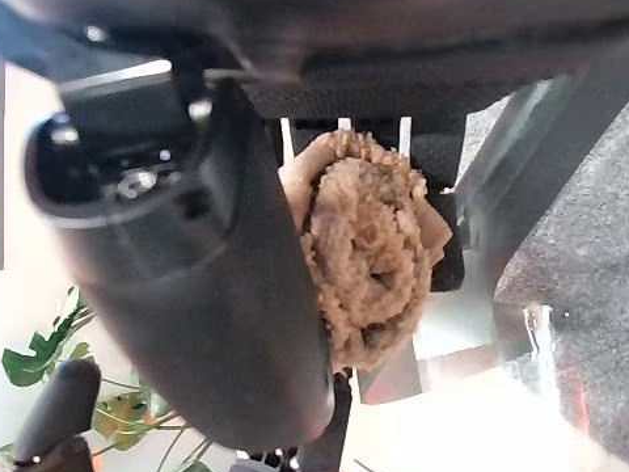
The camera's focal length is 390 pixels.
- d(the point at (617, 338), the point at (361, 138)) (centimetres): 62.7
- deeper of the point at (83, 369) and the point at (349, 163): point at (83, 369)
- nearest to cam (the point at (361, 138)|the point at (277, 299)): point at (277, 299)
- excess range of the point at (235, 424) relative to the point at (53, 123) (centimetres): 3.2
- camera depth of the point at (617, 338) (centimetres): 53.5
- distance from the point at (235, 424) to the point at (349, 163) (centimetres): 6.6
